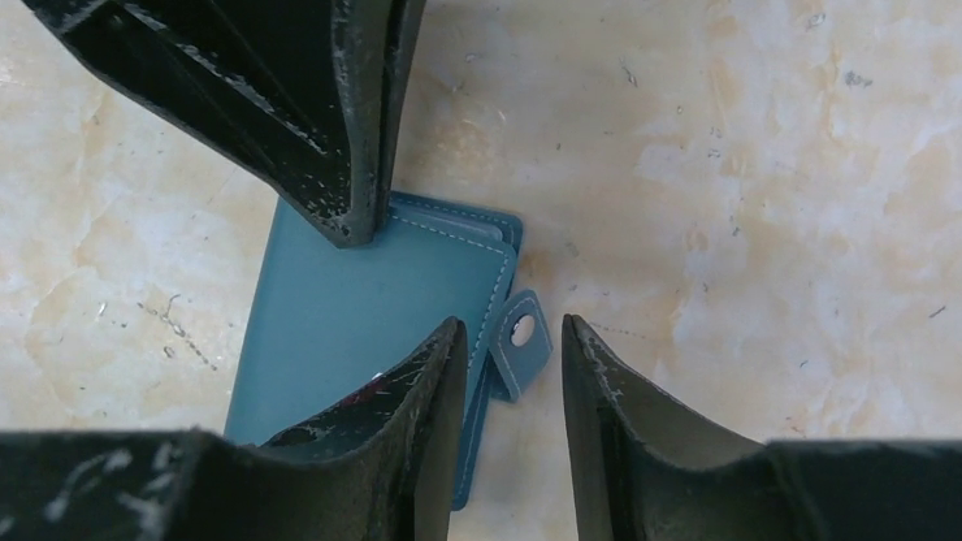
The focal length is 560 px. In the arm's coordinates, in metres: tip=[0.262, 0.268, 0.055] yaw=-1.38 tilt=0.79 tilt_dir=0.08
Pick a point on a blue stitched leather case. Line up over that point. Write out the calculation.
Blue stitched leather case: at (350, 304)
Where the gripper would land: (506, 313)
Error right in the image ≈ -0.046 m
Error up in the image ≈ 0.003 m
Image right, in the arm's axes = (cos(yaw), sin(yaw)) = (cos(-1.38), sin(-1.38)) = (0.190, -0.982)
Image up, in the arm's axes = (-sin(yaw), cos(yaw)) = (0.982, 0.190)
Move = error right × image right + error up × image up = -0.046 × (0.190, -0.982) + 0.003 × (0.982, 0.190) = (-0.006, 0.046) m
New position = tip + move = (0.262, 0.268) + (-0.006, 0.046) = (0.256, 0.314) m
Distance to move = √((-0.006)² + 0.046²) = 0.046 m
Lined up already (within 0.02 m)? 0.046 ≥ 0.02, so no
